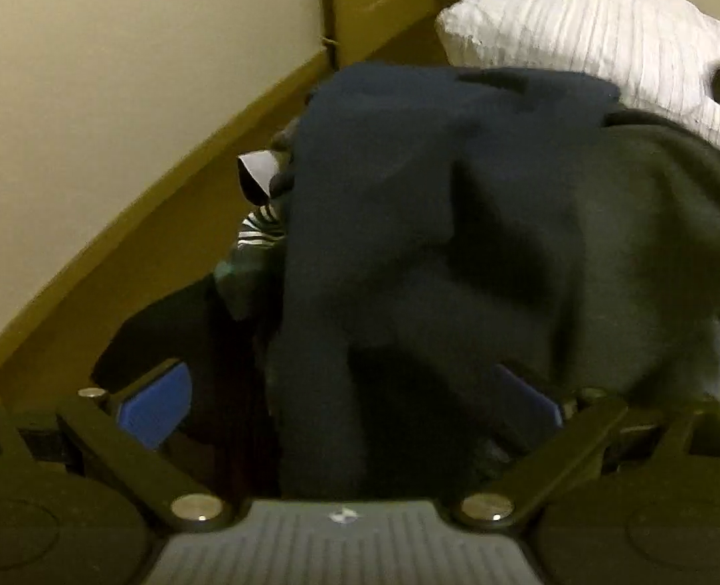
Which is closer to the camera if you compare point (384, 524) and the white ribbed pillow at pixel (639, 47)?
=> Going with point (384, 524).
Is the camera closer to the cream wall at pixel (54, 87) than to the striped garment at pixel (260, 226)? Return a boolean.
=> False
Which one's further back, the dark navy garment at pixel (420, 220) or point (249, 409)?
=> It would be point (249, 409).
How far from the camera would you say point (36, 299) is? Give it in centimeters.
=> Looks like 108.6 cm.
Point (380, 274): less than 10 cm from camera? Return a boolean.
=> False
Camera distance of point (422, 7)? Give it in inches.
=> Close to 73.5 in.
